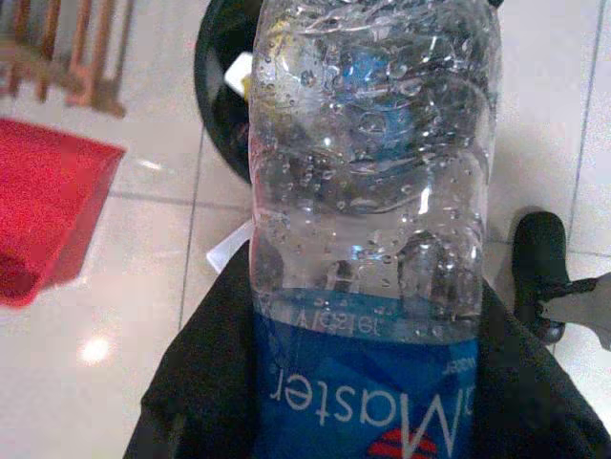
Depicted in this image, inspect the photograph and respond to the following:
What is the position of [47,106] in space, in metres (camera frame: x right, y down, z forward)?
(-0.394, -0.189, 0.583)

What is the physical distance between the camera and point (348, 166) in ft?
0.235

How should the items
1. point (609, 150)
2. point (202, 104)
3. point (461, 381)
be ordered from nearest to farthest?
point (461, 381), point (202, 104), point (609, 150)

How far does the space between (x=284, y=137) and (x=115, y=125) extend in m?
0.598

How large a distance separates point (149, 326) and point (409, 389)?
0.603 m

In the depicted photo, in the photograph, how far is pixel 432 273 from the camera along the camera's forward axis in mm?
65

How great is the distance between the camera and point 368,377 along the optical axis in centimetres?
5.9

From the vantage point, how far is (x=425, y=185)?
0.229ft

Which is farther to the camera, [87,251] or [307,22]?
[87,251]

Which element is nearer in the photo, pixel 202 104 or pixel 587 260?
pixel 202 104

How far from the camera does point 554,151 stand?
56.5 centimetres

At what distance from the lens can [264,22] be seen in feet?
0.276

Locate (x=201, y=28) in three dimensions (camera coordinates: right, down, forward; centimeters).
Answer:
(-8.8, -17.1, 32.5)

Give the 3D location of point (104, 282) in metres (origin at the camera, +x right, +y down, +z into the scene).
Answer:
(-0.311, 0.080, 0.594)

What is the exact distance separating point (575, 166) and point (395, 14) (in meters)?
0.621

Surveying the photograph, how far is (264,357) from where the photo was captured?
65mm

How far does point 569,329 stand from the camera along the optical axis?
55.5 centimetres

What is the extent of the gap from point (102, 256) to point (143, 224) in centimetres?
8.2

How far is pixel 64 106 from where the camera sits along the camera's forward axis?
582 millimetres

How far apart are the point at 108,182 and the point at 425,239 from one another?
24.24 inches

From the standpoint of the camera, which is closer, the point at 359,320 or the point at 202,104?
the point at 359,320

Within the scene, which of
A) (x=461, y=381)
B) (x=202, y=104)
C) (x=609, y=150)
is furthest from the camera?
(x=609, y=150)
